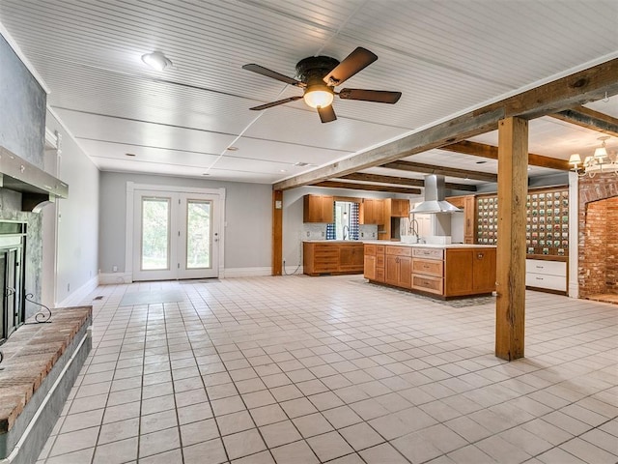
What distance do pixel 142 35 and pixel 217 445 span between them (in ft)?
8.13

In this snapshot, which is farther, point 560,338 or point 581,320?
point 581,320

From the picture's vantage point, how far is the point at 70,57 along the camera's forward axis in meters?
2.43

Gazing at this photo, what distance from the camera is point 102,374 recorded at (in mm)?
2578

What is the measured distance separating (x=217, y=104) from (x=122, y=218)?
491 centimetres

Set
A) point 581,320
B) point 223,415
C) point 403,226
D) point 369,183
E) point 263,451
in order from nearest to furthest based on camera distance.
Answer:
point 263,451 → point 223,415 → point 581,320 → point 369,183 → point 403,226

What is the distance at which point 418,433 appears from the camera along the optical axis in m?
1.88

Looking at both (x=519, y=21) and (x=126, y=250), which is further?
(x=126, y=250)

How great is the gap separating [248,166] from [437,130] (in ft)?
12.1

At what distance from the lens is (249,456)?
1.67 meters

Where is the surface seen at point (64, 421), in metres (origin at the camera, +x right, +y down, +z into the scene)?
(-1.43, 1.11, 1.94)

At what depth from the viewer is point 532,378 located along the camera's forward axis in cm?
259

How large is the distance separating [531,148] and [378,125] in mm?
2673

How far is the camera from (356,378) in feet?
8.41

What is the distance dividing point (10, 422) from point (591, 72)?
153 inches

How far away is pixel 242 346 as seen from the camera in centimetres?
324

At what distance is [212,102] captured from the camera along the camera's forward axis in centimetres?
326

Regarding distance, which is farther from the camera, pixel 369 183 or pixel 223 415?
pixel 369 183

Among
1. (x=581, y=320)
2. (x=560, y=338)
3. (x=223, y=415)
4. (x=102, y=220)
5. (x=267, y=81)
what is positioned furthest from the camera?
(x=102, y=220)

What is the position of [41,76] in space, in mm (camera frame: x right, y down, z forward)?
(-2213, -1280, 2744)

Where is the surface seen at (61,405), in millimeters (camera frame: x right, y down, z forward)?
(-1522, 1065, 2041)

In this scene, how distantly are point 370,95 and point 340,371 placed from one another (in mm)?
2144

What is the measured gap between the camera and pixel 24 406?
1460mm
